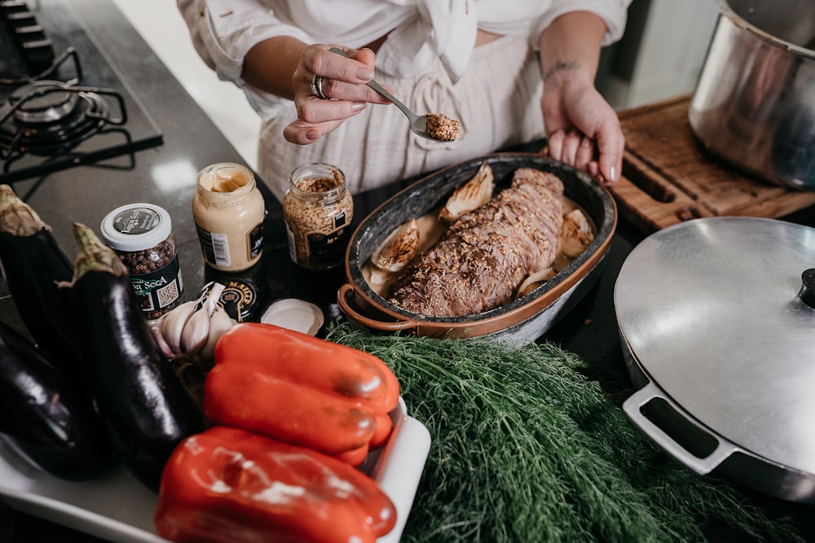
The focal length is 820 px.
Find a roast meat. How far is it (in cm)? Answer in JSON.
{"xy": [487, 251], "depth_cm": 92.2}
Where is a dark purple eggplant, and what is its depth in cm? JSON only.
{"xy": [128, 365], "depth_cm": 61.9}
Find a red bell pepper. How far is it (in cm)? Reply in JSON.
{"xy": [301, 391], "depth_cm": 63.5}
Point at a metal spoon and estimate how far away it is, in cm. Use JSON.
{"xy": [411, 116], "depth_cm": 92.2}
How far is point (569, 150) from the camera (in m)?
1.08
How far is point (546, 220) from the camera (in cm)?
98.9
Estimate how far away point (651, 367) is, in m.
0.75
